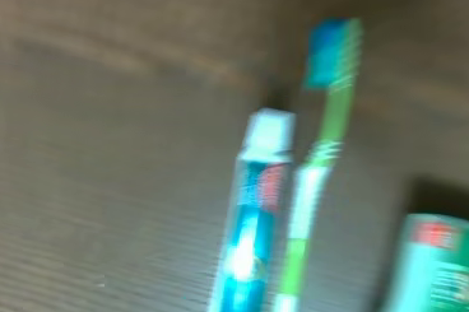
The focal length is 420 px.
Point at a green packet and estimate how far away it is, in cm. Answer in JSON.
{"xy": [467, 266], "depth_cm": 18.2}
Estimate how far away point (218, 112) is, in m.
0.207
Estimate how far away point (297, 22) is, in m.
0.196
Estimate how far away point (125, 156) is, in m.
0.215
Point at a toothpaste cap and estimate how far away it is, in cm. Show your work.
Pixel: (269, 136)
Edge pixels: (248, 126), (291, 133)
Apparent span = √((291 - 248)² + (133 - 126)²) = 44 px
Real span ≈ 2.1 cm
Distance = focal length · real span / apparent span = 420 · 2.1 / 44 = 20.0 cm
